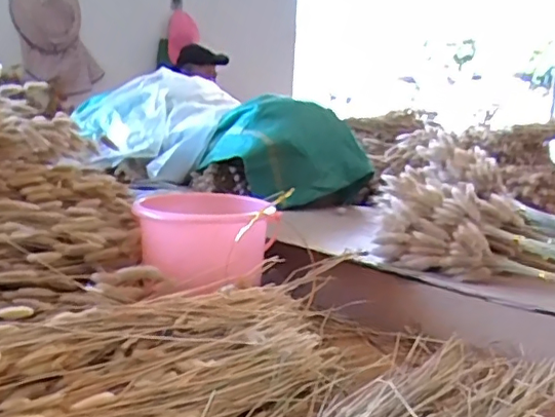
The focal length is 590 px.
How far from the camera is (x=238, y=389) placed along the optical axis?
65.1 centimetres

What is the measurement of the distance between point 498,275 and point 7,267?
2.285ft

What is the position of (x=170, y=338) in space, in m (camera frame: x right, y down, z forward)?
(-0.122, 0.148, 0.676)

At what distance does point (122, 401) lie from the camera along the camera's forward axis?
1.863ft

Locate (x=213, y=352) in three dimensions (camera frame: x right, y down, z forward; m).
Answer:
(-0.072, 0.164, 0.674)

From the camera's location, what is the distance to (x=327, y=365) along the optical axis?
776mm

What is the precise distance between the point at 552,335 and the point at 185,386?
0.507 meters

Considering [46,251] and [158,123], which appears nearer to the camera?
[46,251]

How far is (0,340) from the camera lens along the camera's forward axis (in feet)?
1.903

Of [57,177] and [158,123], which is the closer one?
[57,177]

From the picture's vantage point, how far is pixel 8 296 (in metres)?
0.746

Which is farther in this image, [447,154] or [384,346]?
[447,154]

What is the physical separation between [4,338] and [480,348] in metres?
0.613

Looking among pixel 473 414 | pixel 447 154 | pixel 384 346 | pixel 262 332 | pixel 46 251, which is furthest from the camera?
pixel 447 154

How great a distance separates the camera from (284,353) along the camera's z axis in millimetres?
713

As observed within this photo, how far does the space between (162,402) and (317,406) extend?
206 mm

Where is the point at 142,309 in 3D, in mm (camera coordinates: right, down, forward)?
(-158, 118, 689)

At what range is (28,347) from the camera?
58.1 cm

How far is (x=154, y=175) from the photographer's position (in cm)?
143.9

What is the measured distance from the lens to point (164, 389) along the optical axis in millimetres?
597

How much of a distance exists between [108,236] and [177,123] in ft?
2.233

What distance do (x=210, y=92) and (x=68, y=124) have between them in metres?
0.849

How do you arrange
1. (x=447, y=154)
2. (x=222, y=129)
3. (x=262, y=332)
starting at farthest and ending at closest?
(x=222, y=129) > (x=447, y=154) > (x=262, y=332)
